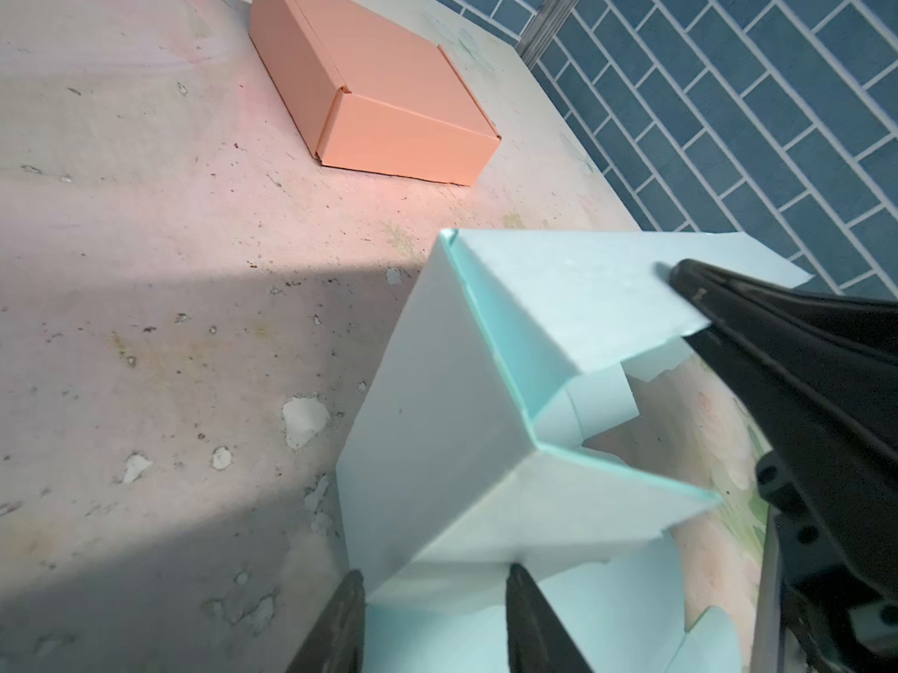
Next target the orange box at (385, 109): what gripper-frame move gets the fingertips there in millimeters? Left: 24 mm, up: 112 mm, forward: 198 mm
